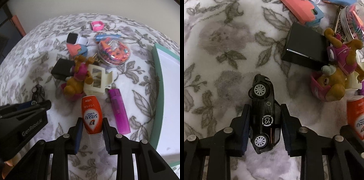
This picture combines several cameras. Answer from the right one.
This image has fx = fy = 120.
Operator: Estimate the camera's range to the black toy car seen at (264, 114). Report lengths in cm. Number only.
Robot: 9.6
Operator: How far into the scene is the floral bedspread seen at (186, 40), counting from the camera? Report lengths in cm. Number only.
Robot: 14.9
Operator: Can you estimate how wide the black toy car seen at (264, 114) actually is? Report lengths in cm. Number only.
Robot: 2.7
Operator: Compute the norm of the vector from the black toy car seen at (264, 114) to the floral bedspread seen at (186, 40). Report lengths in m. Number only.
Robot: 0.156
